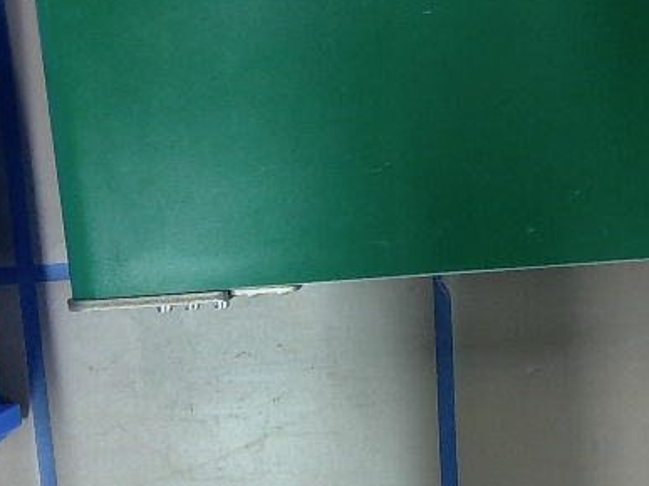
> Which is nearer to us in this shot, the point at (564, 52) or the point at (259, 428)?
the point at (564, 52)
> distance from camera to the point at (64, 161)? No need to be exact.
40 centimetres
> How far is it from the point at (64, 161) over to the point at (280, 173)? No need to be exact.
11 centimetres
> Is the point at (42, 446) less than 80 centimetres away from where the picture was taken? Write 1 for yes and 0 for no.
1
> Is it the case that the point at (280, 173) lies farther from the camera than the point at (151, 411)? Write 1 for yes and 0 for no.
0
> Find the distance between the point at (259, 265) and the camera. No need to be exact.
39 centimetres
